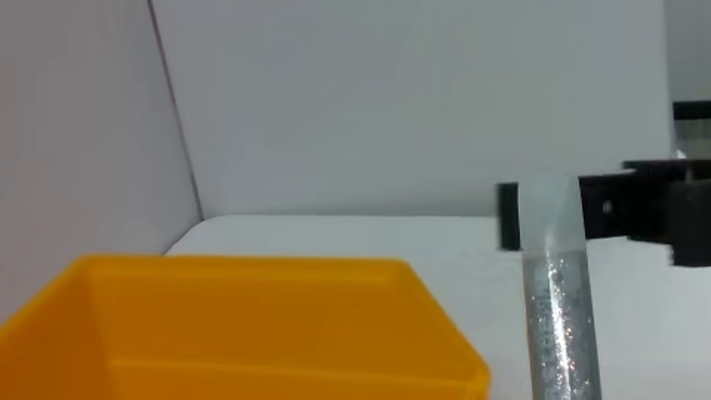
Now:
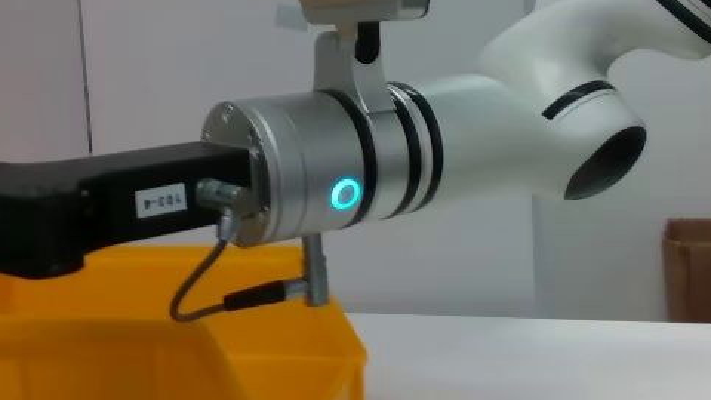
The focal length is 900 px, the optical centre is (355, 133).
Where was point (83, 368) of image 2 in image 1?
out of view
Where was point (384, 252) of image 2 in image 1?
[495, 149]
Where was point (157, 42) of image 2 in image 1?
out of view
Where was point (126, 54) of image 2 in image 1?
out of view
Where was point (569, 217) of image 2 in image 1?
out of view
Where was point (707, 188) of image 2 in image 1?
out of view
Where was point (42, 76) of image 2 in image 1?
out of view
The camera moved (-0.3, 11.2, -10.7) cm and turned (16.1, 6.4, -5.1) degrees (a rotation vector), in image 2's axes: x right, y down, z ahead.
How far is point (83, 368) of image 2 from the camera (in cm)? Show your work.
Same point in image 1: out of view, so can't triangulate
Estimated depth ≈ 38.3 cm
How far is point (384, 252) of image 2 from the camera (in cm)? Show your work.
Same point in image 1: (495, 149)
Lens distortion: small
Without the rotation = (495, 149) rotated by (-16.1, -6.4, 5.1) degrees = (383, 417)
Disparity in y = 417 - 252 = 165 px
Pixels from centre = 417 - 133 = 284 px
Depth = (focal length · move down - pixels from centre · move ahead) / disparity = (900 · 11.2 - 284 · (-10.7)) / 165 = (10080 - (-3038.8)) / 165 = 13118.8 / 165 = 79.5 cm
